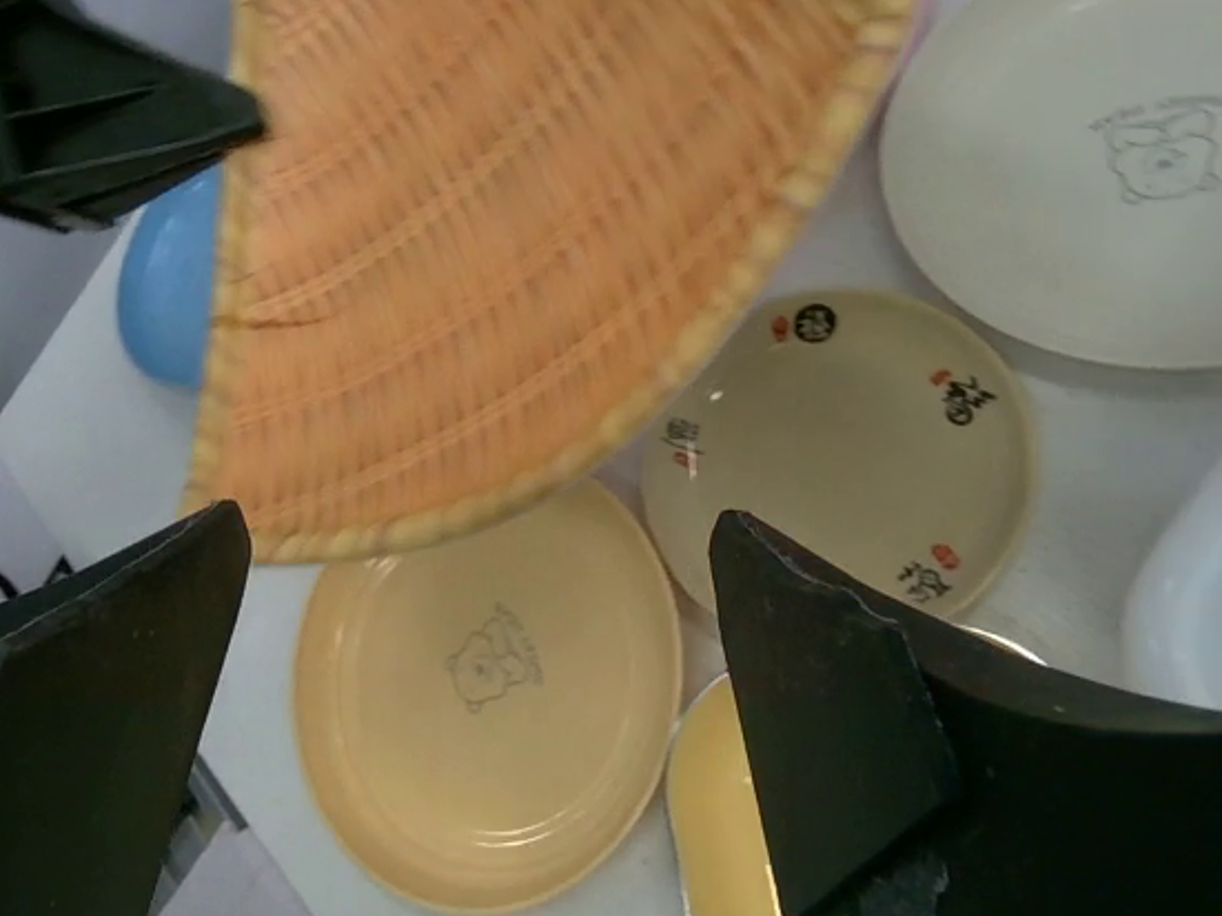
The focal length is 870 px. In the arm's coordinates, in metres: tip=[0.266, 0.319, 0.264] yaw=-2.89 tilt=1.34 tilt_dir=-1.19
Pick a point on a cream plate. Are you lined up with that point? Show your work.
Cream plate: pixel (491, 675)
Where the gripper would land if it went straight down: (787, 692)
Offset right in the image ≈ -0.134 m
Offset up in the image ≈ 0.015 m
Image right, in the arm's axes = (cos(yaw), sin(yaw)) = (cos(-2.89), sin(-2.89)) = (-0.969, -0.249)
Image up, in the arm's axes = (-sin(yaw), cos(yaw)) = (0.249, -0.969)
Move = offset right × image right + offset up × image up = -0.134 × (-0.969, -0.249) + 0.015 × (0.249, -0.969) = (0.134, 0.019) m
Goal = tip + move = (0.266, 0.319) + (0.134, 0.019) = (0.400, 0.338) m
Length of the move = √(0.134² + 0.019²) = 0.135 m
Lined up (within 0.02 m)? 0.135 ≥ 0.02, so no
